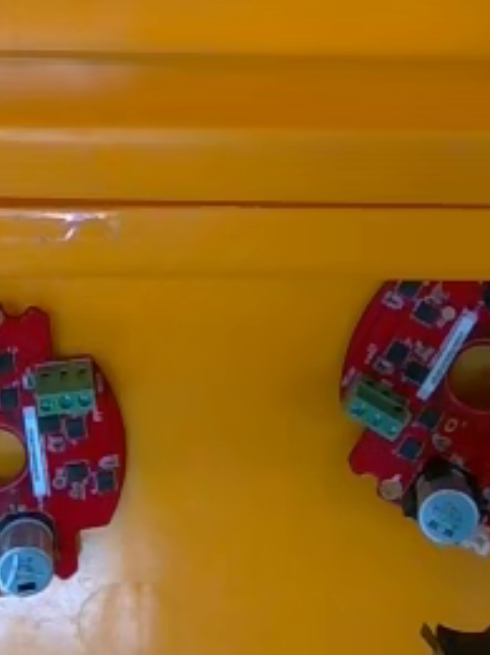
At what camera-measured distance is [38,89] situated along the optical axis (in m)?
0.220

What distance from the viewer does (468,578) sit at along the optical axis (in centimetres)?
31.5

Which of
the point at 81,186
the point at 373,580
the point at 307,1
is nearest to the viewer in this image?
the point at 81,186

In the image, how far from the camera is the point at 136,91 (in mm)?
219

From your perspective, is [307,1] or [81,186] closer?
[81,186]

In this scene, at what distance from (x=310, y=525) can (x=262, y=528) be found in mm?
14

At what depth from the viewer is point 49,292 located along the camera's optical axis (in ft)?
0.897

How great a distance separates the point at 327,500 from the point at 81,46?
150mm

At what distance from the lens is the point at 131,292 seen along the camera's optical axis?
0.900 ft

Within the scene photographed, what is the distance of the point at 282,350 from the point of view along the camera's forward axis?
0.928 ft

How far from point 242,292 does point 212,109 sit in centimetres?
7.8

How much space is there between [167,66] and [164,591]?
0.162m

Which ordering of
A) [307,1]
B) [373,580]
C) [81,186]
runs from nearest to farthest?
[81,186] < [307,1] < [373,580]

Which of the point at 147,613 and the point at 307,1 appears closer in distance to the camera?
the point at 307,1

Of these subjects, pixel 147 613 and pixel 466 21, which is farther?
pixel 147 613

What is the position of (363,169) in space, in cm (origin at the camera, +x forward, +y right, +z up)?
(19.7, 2.4, 3.2)

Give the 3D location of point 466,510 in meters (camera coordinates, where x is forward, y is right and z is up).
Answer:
(0.276, 0.059, -0.048)

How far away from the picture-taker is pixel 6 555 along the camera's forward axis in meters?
0.287

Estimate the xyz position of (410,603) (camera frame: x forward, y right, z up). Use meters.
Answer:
(0.318, 0.051, -0.084)

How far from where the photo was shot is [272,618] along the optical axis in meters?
0.319

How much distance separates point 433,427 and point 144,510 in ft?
0.290

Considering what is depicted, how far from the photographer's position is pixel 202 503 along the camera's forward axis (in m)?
0.301

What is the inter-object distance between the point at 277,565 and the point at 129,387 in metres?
0.074
